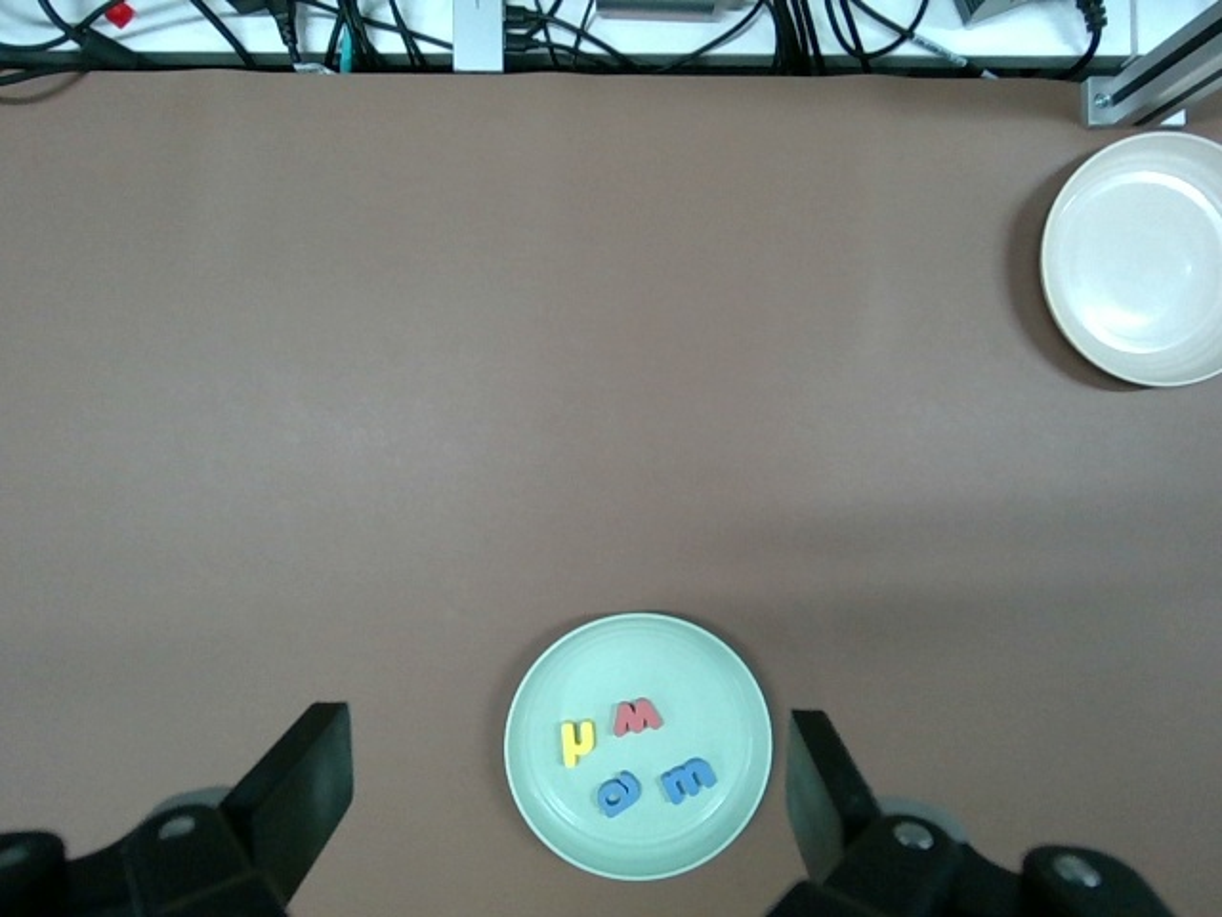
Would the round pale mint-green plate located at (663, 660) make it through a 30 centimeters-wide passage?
yes
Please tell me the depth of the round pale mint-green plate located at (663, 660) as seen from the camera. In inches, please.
22.5 inches
